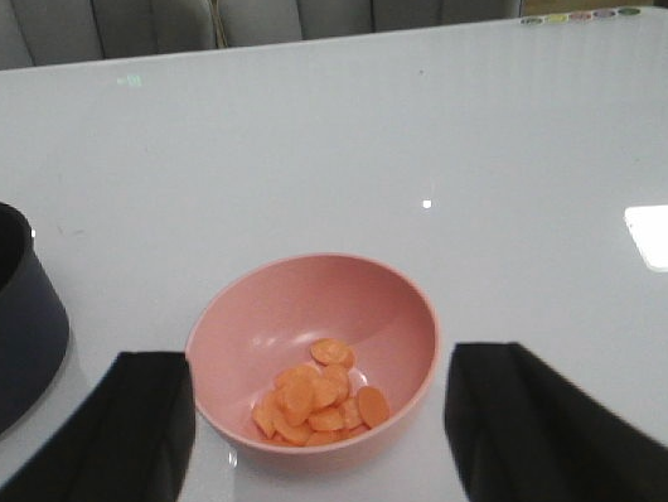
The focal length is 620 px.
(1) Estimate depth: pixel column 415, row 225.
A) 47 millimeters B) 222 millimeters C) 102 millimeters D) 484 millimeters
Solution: D
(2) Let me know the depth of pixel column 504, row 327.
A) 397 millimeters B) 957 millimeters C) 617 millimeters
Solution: A
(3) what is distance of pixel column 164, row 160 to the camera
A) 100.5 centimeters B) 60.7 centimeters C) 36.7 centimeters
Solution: B
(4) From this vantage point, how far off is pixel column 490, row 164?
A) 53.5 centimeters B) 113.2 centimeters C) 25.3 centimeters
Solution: A
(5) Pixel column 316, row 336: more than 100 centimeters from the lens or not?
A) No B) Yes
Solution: A
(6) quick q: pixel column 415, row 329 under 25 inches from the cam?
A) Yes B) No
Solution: A
